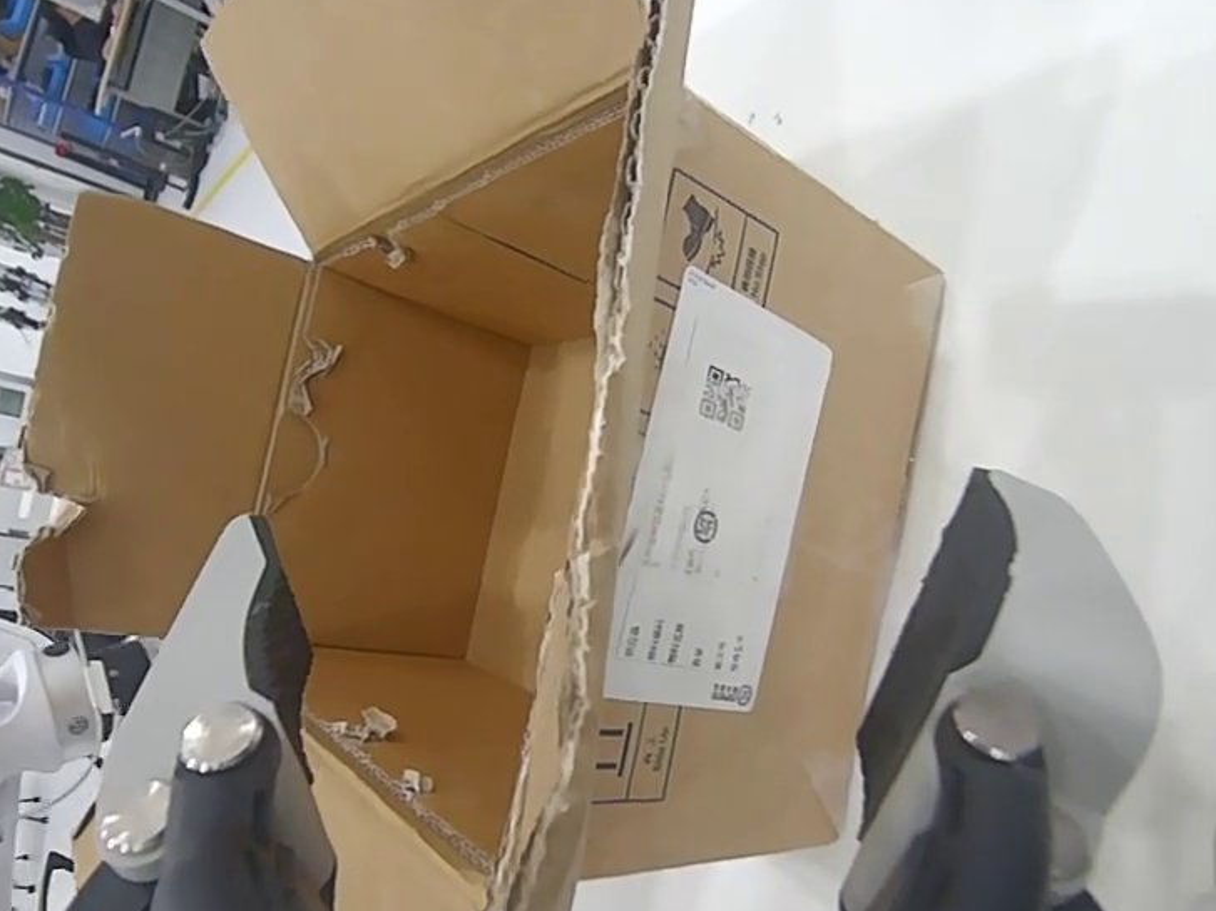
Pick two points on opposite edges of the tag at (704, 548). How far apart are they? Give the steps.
True size: about 12.6 cm
Edge pixels: (670, 703), (759, 307)
Size in pixels = sqrt((759 - 670)^2 + (703 - 307)^2) = 406 px
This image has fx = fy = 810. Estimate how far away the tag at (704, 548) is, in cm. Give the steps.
Distance from the camera = focal length * true size / size in pixels = 810 * 12.6 / 406 = 25.1 cm
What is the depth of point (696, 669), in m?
0.250
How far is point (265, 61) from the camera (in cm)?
37.8
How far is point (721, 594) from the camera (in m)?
0.254
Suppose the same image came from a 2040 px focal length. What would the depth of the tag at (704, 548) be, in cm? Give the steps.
Distance from the camera = focal length * true size / size in pixels = 2040 * 12.6 / 406 = 63.3 cm
